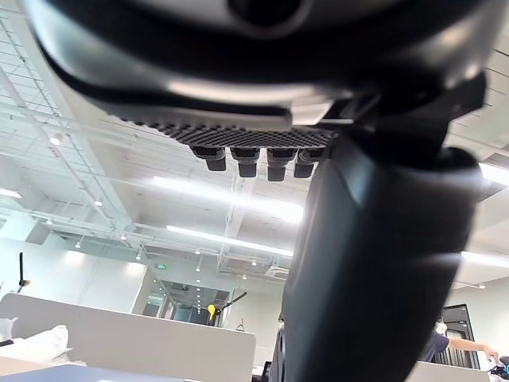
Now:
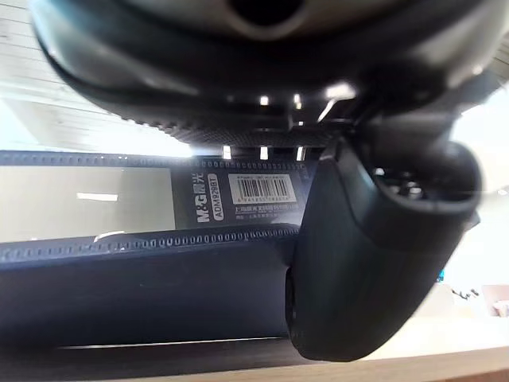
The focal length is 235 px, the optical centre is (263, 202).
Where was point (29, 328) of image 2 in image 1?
out of view
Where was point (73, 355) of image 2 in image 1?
out of view
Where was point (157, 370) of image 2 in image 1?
out of view
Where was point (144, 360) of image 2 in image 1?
out of view
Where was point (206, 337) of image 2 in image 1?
out of view
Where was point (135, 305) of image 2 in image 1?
out of view
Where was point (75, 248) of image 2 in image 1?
out of view
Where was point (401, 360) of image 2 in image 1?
out of view
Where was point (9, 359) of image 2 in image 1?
out of view
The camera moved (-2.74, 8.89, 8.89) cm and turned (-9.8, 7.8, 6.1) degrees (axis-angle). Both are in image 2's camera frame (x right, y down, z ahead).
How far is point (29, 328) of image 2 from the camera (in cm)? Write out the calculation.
Match in image 1: out of view, so can't triangulate
Depth by eye ≈ 7.2 cm
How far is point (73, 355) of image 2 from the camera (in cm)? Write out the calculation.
Match in image 1: out of view, so can't triangulate
Depth by eye ≈ 8.1 cm
